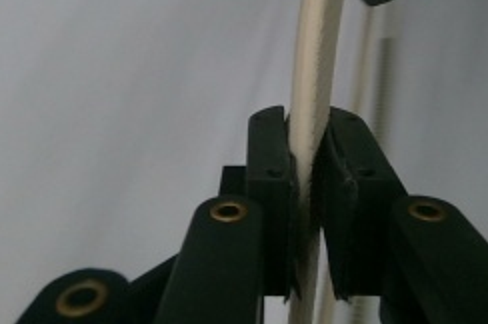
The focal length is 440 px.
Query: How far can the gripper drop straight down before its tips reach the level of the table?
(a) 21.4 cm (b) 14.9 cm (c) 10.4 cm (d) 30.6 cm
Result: (c) 10.4 cm
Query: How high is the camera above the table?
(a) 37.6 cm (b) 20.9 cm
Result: (b) 20.9 cm
